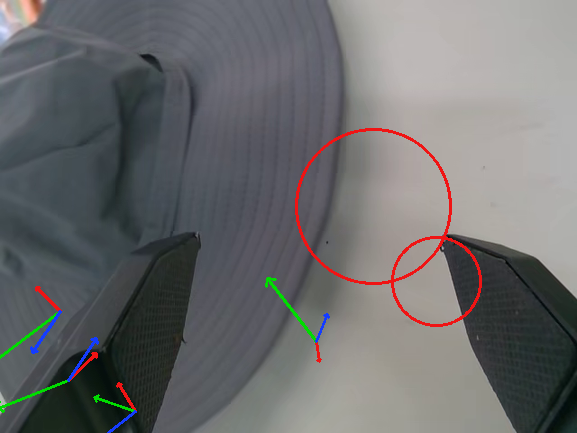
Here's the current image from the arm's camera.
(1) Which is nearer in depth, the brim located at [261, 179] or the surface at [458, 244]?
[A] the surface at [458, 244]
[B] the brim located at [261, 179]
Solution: A
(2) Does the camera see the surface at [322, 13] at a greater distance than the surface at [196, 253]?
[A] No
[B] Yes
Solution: B
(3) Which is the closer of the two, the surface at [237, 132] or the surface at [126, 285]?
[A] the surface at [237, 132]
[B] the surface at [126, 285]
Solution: B
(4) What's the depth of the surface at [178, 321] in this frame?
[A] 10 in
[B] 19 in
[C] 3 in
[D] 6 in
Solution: C
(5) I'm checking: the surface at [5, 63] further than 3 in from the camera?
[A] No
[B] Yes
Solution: B
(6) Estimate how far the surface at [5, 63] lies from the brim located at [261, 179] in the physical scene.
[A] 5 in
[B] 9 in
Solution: A
